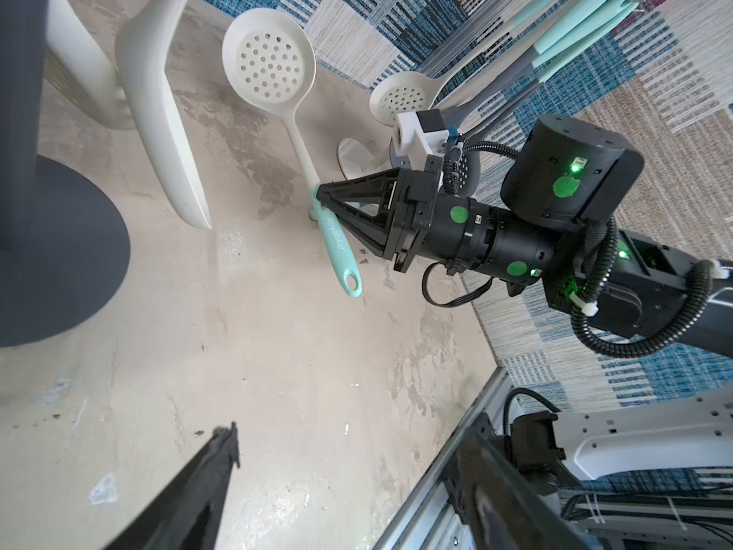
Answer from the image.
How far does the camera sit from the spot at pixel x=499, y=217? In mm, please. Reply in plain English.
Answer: From where the picture was taken, the spot at pixel x=499, y=217 is about 265 millimetres away.
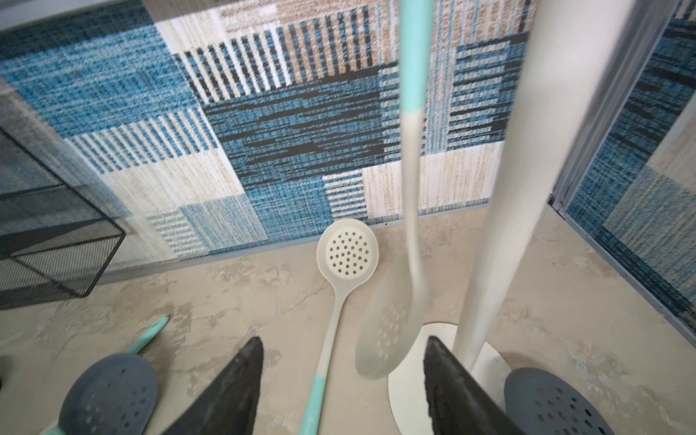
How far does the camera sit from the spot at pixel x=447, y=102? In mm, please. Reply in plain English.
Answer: From where the picture was taken, the spot at pixel x=447, y=102 is about 362 millimetres away.
